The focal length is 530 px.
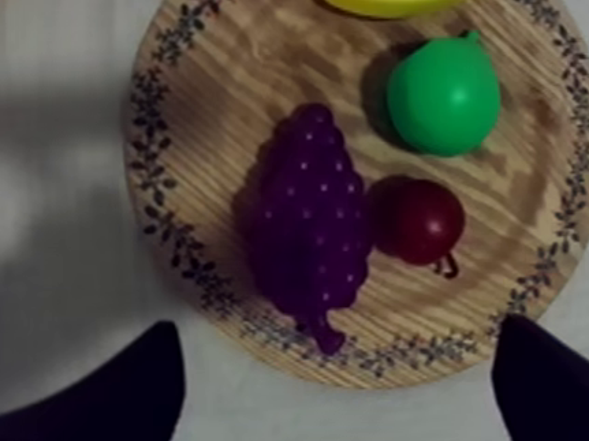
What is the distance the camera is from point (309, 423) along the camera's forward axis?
33.5 cm

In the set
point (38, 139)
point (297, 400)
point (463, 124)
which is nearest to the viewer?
point (463, 124)

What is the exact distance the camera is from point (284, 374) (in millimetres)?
331

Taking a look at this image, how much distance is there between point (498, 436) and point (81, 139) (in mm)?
358

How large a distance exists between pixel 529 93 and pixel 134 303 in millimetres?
297

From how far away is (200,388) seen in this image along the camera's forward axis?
0.325 m

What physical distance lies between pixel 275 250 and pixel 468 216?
138 millimetres

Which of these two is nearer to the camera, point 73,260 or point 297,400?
point 73,260

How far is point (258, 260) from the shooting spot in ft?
0.933

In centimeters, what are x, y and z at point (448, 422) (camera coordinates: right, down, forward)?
(10.9, 14.5, 34.8)

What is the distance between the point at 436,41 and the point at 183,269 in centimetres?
19.6

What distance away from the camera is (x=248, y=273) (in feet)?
1.032

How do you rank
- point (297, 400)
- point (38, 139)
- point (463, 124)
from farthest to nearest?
point (297, 400) → point (38, 139) → point (463, 124)

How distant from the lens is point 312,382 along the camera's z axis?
1.094 feet

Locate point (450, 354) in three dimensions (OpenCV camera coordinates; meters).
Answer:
(0.103, 0.089, 0.333)

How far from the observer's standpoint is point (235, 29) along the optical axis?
1.002 ft

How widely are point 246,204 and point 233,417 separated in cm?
13.9

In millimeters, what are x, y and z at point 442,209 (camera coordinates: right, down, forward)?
(82, -6, 287)

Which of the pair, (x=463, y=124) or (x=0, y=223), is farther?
(x=0, y=223)

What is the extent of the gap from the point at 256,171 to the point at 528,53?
0.204m

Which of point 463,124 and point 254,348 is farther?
point 254,348

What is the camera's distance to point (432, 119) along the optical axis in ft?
0.897

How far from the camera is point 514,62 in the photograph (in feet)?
1.086
